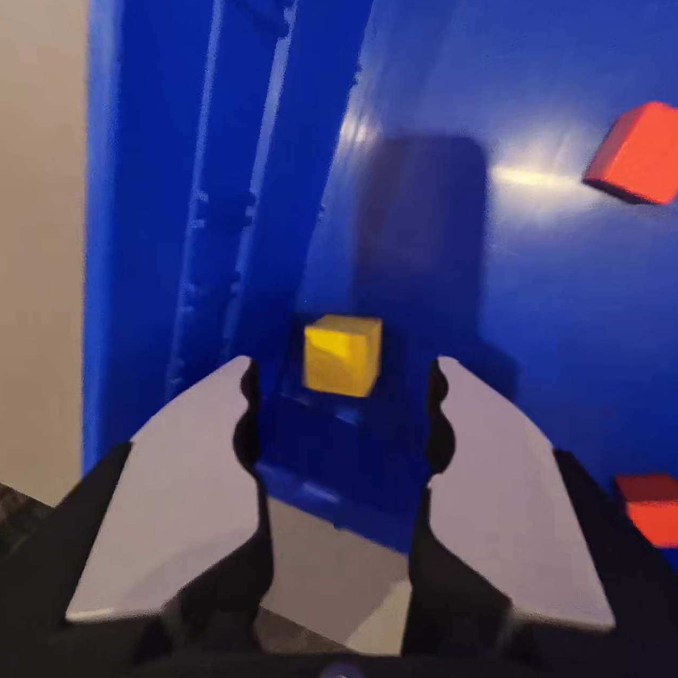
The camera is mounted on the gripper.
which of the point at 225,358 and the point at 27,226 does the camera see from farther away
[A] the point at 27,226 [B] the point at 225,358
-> [A] the point at 27,226
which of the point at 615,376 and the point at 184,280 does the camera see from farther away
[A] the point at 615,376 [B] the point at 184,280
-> [A] the point at 615,376
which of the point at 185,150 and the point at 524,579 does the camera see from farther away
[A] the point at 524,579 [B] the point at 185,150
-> [B] the point at 185,150
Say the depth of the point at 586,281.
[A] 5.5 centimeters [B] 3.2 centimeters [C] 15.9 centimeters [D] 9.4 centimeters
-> [C] 15.9 centimeters
